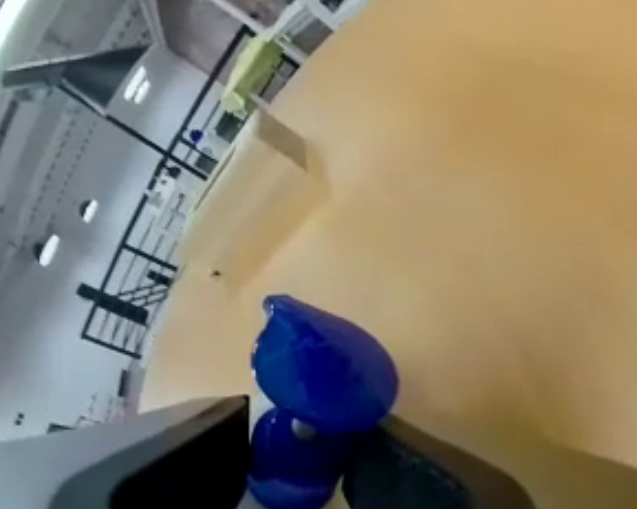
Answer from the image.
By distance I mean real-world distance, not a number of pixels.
The Euclidean distance from the spot at pixel (144, 311) to the spot at pixel (274, 137) measures 4.534m.
The distance separating the spot at pixel (144, 316) and the spot at pixel (329, 347) is roughly 4.836m.
The distance between the lens and the spot at pixel (274, 137) is 0.421m.
The depth of the spot at pixel (144, 311) is 4.200m.
The straight-line distance between the spot at pixel (501, 393) and the spot at pixel (490, 452) is 0.026m.
